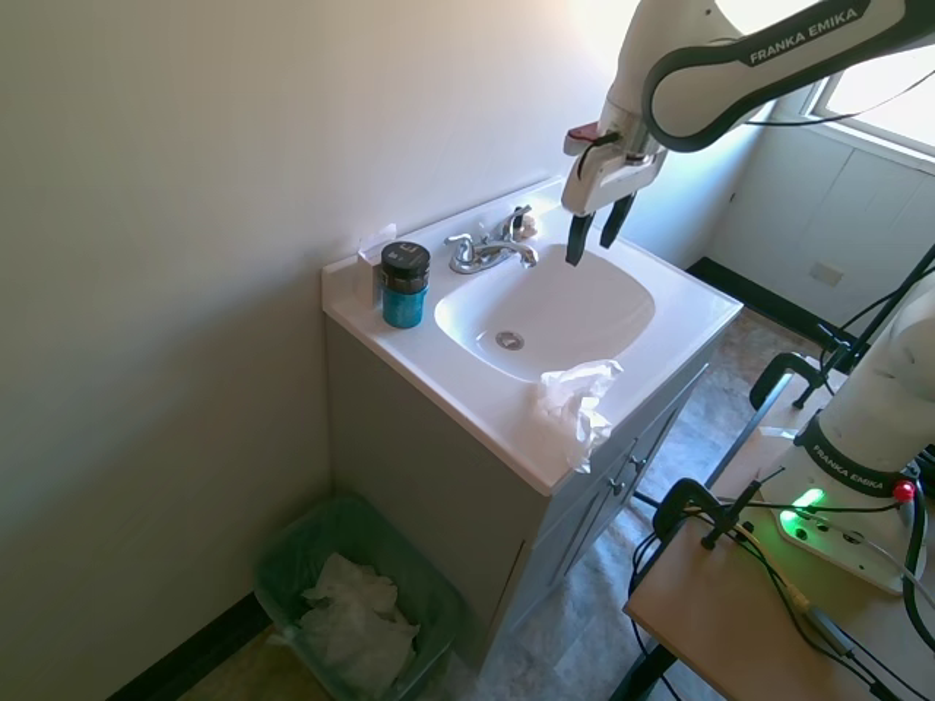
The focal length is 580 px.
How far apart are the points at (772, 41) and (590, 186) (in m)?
0.239
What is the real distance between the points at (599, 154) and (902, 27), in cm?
30.6
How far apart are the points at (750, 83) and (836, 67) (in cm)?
6.8
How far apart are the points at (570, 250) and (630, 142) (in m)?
0.169
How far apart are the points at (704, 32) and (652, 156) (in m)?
0.186
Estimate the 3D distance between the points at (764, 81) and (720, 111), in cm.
4.3
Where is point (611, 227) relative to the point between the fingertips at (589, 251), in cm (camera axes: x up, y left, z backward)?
3.8, -3.3, -0.3
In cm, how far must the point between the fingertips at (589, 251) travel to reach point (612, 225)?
5.2
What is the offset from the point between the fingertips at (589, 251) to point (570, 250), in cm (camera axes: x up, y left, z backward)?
-0.5, 3.5, 4.0
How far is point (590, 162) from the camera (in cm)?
70.1
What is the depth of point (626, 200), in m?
0.833
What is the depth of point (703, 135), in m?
0.578
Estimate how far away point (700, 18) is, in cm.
62.2
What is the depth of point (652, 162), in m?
0.807
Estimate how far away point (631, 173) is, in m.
0.773
